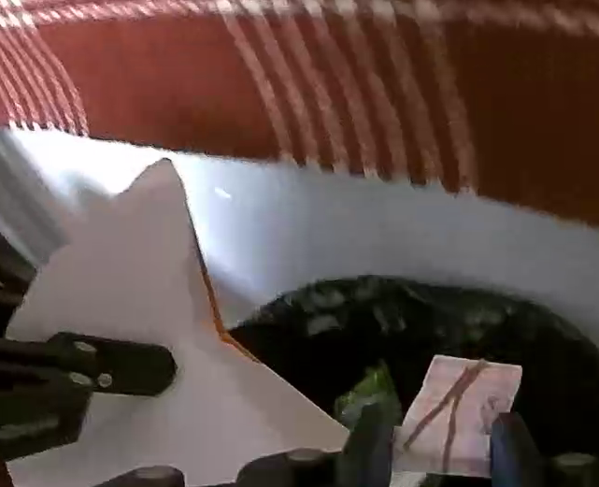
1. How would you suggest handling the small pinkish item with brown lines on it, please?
Grip it gently by its sides.
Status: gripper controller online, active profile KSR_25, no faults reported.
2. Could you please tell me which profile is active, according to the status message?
The active profile is KSR_25.
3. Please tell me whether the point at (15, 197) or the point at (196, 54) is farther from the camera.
The point at (15, 197).
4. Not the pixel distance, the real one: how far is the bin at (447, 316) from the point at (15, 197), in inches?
Approximately 23.6 in.
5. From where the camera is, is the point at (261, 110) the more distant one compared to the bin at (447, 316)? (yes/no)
No.
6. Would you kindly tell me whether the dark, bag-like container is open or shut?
It is open at the top.
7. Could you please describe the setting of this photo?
It looks like a close-up indoor view over a dark, bag-like opening, with a pale surface behind it and striped fabric hanging above.
